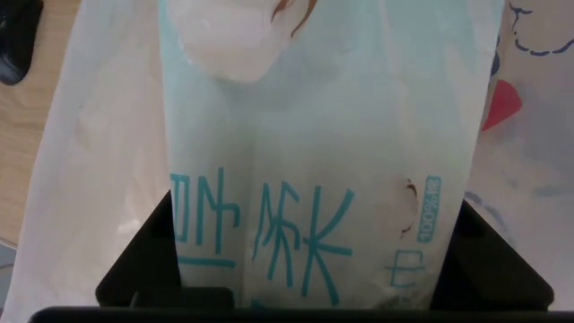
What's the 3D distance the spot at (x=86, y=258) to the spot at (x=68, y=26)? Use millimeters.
198 mm.

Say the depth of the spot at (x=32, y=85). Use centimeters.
25.8 cm.

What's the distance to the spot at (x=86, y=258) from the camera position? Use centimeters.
24.6 cm.

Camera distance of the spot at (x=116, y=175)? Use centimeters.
24.7 cm.

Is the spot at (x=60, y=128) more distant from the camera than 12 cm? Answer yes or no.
Yes.

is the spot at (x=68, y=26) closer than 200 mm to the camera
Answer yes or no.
No.

